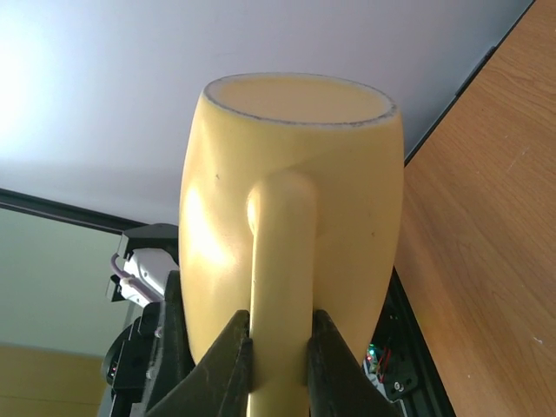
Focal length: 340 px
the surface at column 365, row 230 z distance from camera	3.8 inches.
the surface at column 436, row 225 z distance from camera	20.0 inches.
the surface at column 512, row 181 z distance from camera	16.1 inches.
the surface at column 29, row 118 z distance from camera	23.8 inches.
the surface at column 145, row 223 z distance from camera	31.1 inches.
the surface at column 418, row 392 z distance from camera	17.6 inches.
